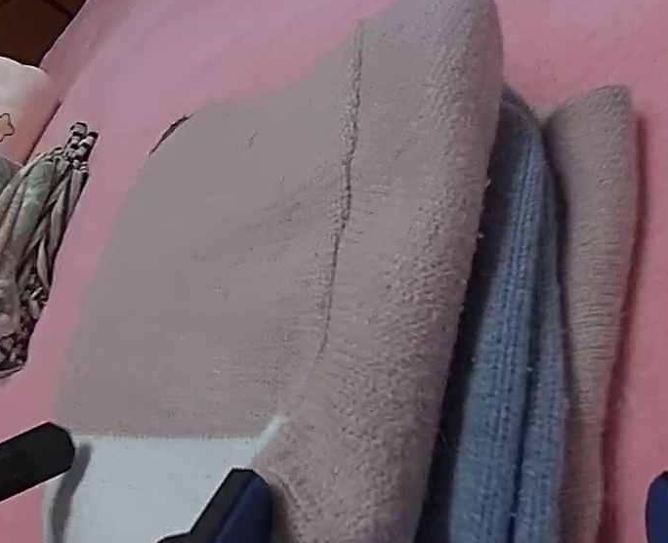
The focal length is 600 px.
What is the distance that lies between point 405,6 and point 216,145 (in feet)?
0.375

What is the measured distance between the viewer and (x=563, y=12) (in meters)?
0.209

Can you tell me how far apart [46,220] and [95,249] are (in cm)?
16.5

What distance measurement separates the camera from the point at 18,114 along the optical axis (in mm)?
1064

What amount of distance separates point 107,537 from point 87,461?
1.55 inches

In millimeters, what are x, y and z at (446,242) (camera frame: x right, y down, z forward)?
(25, -6, 131)

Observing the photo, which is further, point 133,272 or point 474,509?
point 133,272

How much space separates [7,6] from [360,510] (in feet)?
6.823

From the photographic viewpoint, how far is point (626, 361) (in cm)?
13.5

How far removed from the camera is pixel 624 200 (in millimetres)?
144

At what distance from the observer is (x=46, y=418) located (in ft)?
1.394

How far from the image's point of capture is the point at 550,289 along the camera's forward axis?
13.6 cm

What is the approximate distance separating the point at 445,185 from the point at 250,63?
0.320 meters

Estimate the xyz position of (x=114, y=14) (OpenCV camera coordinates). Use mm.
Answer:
(-590, -657, 1377)

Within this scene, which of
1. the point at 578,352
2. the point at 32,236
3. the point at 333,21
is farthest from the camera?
the point at 32,236

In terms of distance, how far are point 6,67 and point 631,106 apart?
125.0cm

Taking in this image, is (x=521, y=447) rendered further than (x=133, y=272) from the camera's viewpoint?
No

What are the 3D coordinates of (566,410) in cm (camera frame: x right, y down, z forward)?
(5.2, 3.1, 12.4)

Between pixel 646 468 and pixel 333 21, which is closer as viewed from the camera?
pixel 646 468

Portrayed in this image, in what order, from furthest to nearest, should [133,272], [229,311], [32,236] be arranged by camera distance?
[32,236] > [133,272] > [229,311]

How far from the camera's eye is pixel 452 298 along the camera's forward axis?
0.127 metres

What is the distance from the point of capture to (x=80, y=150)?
2.129 ft

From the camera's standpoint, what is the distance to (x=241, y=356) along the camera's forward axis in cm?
17.1
